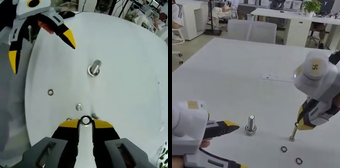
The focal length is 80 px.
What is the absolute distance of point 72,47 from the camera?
17.7 cm

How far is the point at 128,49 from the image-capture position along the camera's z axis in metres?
0.309

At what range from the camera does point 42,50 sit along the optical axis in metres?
0.265

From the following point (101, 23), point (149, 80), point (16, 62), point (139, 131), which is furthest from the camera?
point (101, 23)

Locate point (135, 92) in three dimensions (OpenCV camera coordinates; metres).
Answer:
(0.192, 0.033, 0.258)

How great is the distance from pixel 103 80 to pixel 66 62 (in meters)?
0.133

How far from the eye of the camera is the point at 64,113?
0.720ft

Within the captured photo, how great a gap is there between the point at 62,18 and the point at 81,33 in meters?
0.175

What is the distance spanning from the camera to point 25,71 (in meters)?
0.246

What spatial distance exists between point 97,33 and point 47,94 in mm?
326

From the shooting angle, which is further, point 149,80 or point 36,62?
point 149,80

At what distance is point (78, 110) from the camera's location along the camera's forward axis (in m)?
0.226

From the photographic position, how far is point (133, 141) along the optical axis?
0.689 ft

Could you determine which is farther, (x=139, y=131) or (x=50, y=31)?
(x=139, y=131)

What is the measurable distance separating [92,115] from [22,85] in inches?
10.38

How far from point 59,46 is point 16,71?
0.196 metres

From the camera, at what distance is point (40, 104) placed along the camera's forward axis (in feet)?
0.716

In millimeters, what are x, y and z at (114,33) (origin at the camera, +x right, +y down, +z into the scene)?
(149, -246, 326)

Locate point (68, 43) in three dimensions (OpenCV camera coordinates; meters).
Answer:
(-0.035, -0.094, 0.170)

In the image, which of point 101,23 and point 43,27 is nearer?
point 43,27

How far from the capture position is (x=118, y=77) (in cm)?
26.5

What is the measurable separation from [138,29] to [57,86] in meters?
0.645

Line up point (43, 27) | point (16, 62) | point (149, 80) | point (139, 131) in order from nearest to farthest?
point (16, 62) < point (43, 27) < point (139, 131) < point (149, 80)
